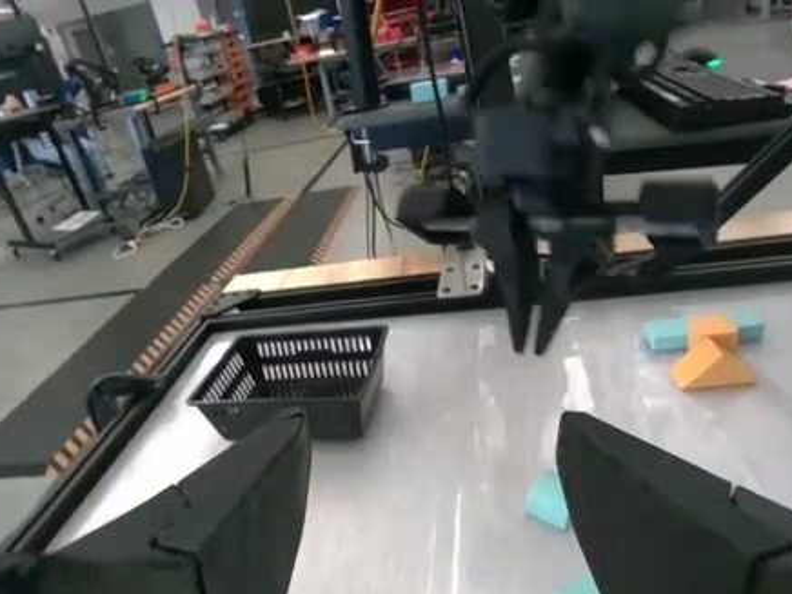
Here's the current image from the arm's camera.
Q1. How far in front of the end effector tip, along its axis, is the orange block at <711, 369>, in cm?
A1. 32.1 centimeters.

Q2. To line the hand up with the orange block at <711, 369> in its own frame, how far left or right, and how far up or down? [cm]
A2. 24.3 centimeters to the right and 12.7 centimeters down.

